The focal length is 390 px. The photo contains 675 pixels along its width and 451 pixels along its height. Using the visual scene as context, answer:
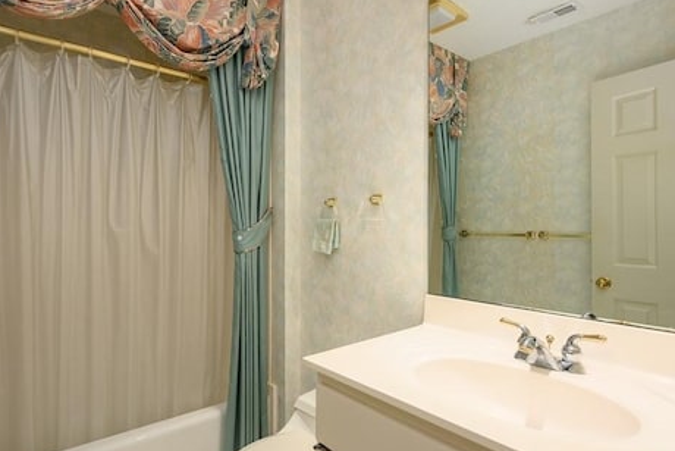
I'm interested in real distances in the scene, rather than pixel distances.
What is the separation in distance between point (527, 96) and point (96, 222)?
62.4 inches

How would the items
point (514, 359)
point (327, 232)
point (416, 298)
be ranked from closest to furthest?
point (514, 359) < point (416, 298) < point (327, 232)

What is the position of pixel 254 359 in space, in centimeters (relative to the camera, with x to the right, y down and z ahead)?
(-38, 61, 175)

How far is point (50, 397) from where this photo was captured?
1393 mm

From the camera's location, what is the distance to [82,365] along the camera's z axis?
1.47 metres

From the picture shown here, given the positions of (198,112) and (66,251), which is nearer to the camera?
(66,251)

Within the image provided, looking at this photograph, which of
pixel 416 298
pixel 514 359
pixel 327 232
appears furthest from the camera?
pixel 327 232

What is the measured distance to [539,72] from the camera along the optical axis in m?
1.18

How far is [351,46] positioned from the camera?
5.35 feet

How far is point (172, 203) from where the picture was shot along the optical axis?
1709mm

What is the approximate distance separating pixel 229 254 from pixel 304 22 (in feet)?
3.78

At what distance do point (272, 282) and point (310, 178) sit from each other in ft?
1.75

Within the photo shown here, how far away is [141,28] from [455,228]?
4.35 ft

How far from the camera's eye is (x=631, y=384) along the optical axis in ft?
2.93

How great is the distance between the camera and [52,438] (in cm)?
139

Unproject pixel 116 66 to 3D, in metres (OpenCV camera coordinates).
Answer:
(-0.92, -0.66, 1.58)

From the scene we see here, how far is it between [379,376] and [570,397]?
42 centimetres

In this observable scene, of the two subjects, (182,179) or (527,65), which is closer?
(527,65)

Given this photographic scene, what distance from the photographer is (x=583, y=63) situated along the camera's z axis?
1.10 m

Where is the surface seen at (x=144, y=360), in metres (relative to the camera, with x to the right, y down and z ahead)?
(-0.84, 0.59, 1.62)

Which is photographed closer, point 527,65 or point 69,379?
point 527,65

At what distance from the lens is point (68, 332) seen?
1.43m

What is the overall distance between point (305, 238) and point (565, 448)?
1.38 m
